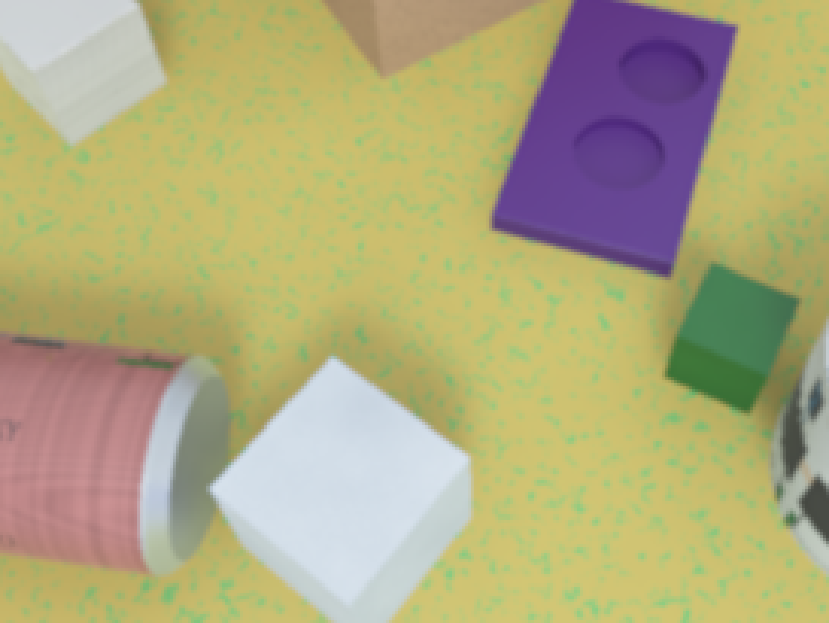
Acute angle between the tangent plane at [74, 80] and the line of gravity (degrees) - 0 deg
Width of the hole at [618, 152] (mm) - 28 millimeters
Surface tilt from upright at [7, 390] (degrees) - 83 deg
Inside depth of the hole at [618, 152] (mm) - 5 millimeters
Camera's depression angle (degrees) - 61 deg
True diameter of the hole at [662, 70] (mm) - 28 millimeters
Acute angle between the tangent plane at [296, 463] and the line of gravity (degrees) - 90 deg
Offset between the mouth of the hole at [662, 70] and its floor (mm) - 6 millimeters
